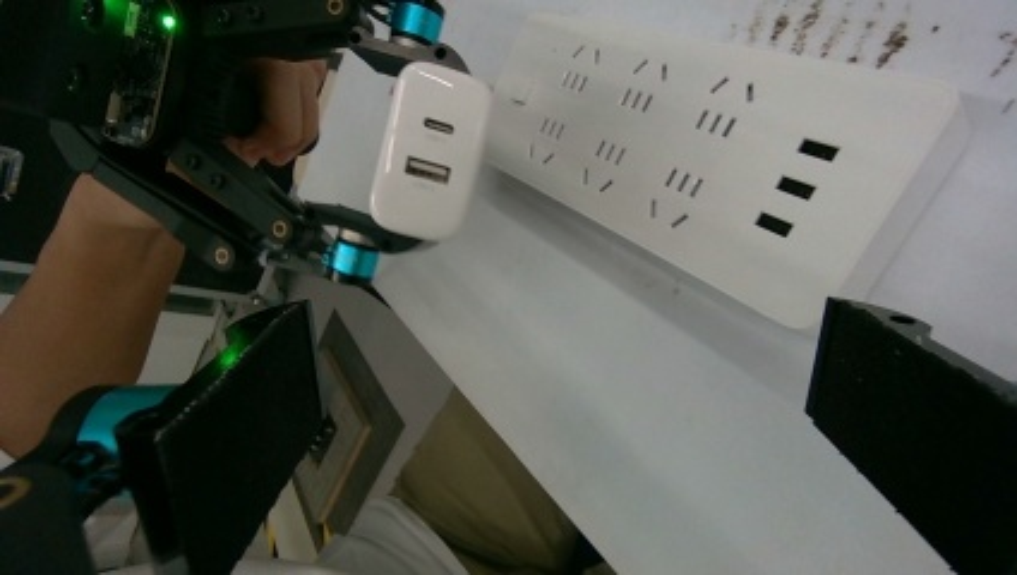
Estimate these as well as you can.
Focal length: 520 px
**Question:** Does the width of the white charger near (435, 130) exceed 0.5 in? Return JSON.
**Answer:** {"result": true}

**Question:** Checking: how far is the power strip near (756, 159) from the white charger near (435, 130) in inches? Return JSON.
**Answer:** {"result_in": 4.7}

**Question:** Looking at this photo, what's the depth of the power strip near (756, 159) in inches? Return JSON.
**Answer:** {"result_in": 7.4}

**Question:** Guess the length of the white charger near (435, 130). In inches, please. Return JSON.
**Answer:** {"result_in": 1.9}

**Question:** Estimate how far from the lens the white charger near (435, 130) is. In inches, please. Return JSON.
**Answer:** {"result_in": 5.7}

